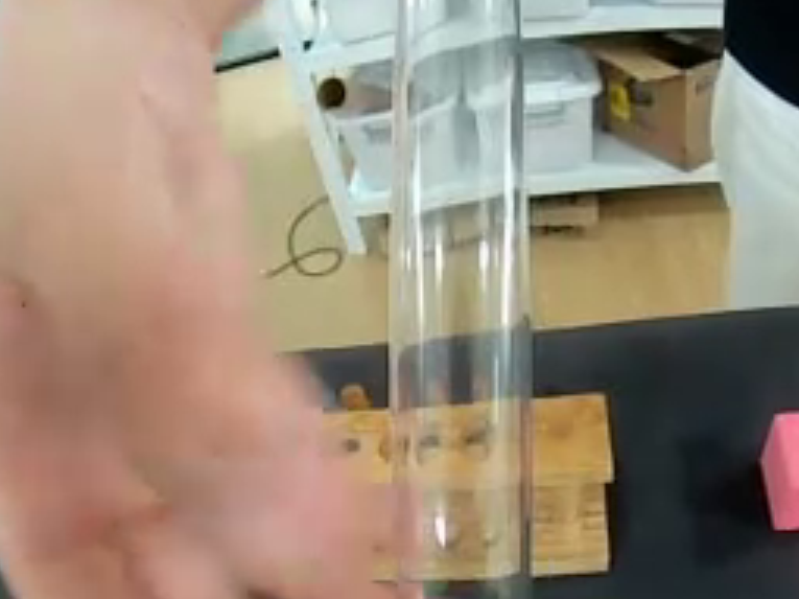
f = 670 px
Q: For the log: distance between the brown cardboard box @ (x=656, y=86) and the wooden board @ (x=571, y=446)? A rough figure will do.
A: 1397 mm.
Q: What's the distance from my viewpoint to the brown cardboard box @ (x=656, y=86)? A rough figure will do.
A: 1380 mm.
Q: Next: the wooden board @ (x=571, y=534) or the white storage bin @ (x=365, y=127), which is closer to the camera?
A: The wooden board.
